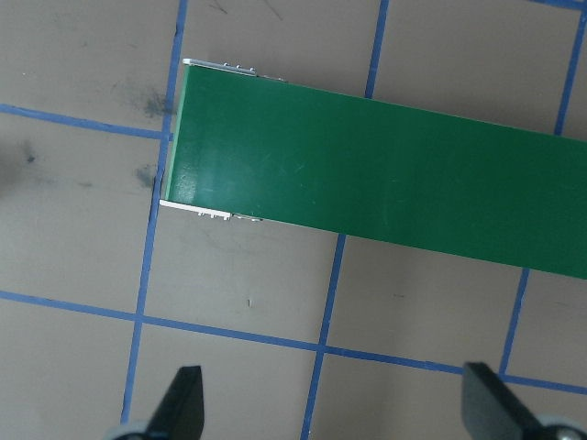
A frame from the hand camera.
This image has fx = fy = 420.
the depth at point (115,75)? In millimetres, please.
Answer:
525mm
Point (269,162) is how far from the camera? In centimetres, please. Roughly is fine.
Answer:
46cm
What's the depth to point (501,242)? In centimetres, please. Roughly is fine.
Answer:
46cm
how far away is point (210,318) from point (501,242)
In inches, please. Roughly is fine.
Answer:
14in
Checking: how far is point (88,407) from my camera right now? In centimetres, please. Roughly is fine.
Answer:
56cm
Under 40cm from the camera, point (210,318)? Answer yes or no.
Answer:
No
